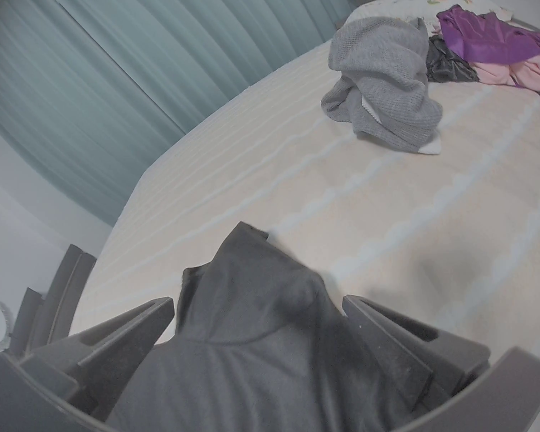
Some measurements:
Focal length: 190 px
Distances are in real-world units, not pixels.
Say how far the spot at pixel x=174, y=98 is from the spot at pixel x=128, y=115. about 0.432 metres
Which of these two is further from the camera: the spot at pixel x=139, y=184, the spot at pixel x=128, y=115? the spot at pixel x=128, y=115
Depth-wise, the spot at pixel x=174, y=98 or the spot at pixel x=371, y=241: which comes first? the spot at pixel x=371, y=241
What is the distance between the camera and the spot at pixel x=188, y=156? about 0.617 metres
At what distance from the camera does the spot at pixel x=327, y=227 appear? about 0.183 metres
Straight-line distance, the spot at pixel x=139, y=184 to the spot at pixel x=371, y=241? about 1.199 metres
